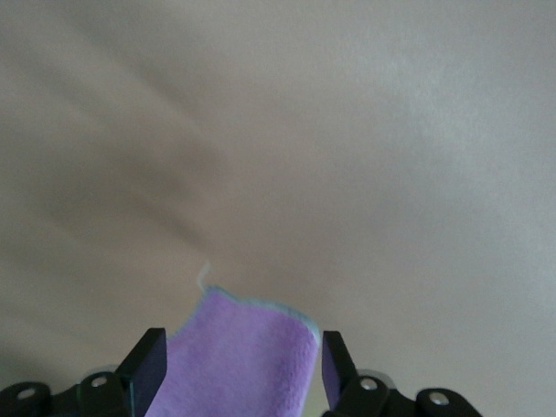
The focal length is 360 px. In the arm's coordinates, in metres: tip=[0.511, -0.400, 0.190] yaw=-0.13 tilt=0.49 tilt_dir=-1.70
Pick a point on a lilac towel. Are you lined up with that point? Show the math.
Lilac towel: at (241, 357)
Going straight down, the gripper lands at: (253, 177)
Gap right in the image ≈ -0.003 m
Gap up in the image ≈ -0.018 m
Image right, in the arm's axes = (cos(yaw), sin(yaw)) = (cos(-0.13), sin(-0.13)) = (0.992, -0.130)
Image up, in the arm's axes = (-sin(yaw), cos(yaw)) = (0.130, 0.992)
Move = gap right × image right + gap up × image up = -0.003 × (0.992, -0.130) + (-0.018) × (0.130, 0.992) = (-0.005, -0.017) m
New position = tip + move = (0.511, -0.400) + (-0.005, -0.017) = (0.506, -0.417) m
Length of the move = √((-0.005)² + (-0.017)²) = 0.018 m
Lined up (within 0.02 m)? 0.018 < 0.02, so yes
